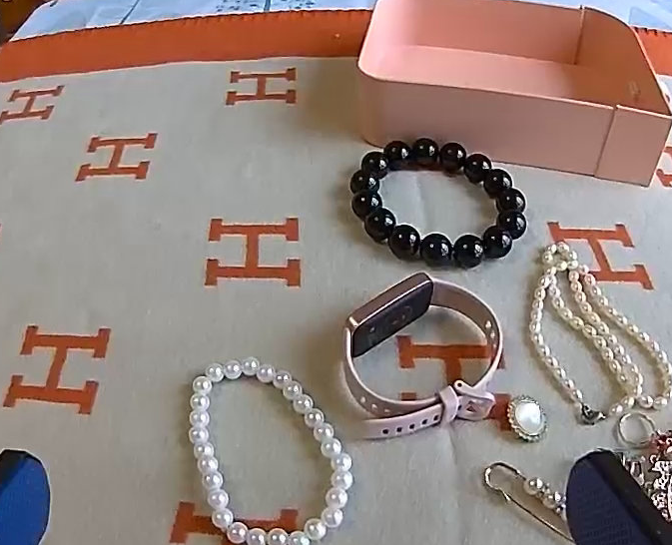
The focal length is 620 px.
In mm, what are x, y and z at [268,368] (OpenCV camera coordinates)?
(-28, 39, 248)

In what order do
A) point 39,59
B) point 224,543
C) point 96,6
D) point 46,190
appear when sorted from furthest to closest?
1. point 96,6
2. point 39,59
3. point 46,190
4. point 224,543

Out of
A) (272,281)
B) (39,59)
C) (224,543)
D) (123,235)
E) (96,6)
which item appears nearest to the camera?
(224,543)

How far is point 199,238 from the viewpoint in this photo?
0.995 feet

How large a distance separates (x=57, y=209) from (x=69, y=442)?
0.490 ft

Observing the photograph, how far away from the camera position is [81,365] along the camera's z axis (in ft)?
0.84

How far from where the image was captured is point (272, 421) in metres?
0.24

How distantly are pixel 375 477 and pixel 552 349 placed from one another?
0.317ft

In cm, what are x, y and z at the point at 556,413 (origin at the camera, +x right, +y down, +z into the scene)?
(9.0, 5.7, 23.5)

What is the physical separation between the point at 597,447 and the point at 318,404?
115 millimetres

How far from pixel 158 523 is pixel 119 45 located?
1.246 ft

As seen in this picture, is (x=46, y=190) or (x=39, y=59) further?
(x=39, y=59)

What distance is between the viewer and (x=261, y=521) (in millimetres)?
210

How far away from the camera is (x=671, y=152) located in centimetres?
34.5

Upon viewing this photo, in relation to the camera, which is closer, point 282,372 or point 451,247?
point 282,372

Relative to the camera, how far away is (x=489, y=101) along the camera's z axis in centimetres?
30.8

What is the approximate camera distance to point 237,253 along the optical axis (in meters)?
0.30

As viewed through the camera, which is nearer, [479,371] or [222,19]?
[479,371]

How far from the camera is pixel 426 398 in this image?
9.54 inches

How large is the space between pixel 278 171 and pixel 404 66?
136mm

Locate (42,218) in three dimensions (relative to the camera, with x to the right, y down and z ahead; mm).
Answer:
(-165, -31, 318)

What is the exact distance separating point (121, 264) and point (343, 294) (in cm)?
11.2

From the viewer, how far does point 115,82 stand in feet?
1.34
